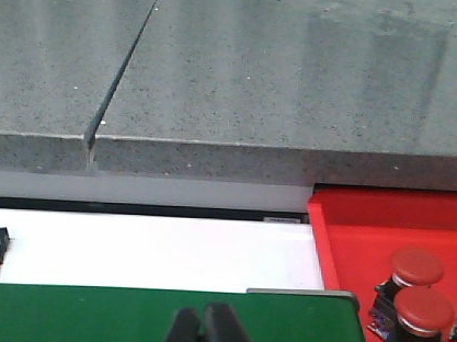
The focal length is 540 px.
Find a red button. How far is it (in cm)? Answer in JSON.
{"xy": [419, 268], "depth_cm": 39.2}
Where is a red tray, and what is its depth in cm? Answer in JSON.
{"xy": [361, 225], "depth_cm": 55.5}
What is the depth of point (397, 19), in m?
0.854
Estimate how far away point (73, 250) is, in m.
0.514
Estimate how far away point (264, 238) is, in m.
0.537
